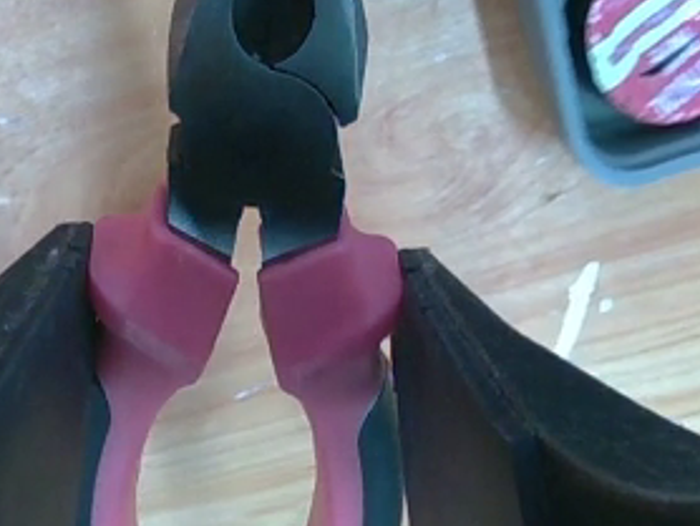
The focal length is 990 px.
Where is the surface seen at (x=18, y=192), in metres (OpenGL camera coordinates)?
(-0.075, 0.016, -0.218)

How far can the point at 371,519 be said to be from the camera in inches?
6.20

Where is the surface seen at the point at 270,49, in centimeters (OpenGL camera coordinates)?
(-1.0, 2.6, -11.8)

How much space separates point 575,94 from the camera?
0.208 metres

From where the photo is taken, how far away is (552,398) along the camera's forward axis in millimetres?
92

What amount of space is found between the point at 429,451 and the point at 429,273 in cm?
2.5

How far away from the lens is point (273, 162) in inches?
4.83

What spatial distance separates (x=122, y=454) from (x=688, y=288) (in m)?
0.161

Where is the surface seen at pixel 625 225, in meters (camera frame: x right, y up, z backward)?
(0.067, 0.010, -0.247)

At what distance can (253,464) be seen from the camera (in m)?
0.251

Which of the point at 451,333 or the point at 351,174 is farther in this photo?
the point at 351,174

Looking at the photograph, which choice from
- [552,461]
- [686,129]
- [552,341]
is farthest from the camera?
[552,341]

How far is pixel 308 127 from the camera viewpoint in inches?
4.74

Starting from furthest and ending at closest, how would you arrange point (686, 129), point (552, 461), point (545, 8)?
point (686, 129), point (545, 8), point (552, 461)

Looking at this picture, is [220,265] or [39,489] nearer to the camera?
[39,489]

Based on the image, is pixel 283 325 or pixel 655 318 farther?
pixel 655 318

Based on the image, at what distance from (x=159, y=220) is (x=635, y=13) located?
12.5 cm

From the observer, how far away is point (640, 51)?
211 millimetres

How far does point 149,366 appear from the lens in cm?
13.6

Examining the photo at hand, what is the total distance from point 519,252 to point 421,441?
0.130m

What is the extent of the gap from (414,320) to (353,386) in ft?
0.061

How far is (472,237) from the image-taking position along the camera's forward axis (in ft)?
0.791

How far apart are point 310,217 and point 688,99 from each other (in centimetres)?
12.3
